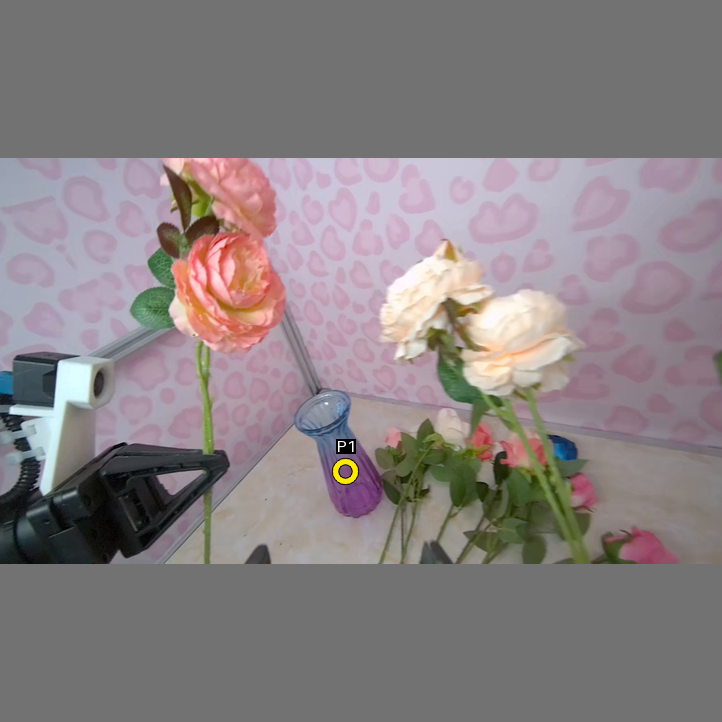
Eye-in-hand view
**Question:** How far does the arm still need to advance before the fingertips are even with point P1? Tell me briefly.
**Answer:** Along the gripper's pointing direction, point P1 lies ahead of the fingertips by 35.3 cm.

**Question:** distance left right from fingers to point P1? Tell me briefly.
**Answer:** The left/right gap between the gripper fingers and point P1 measures 0.7 cm right.

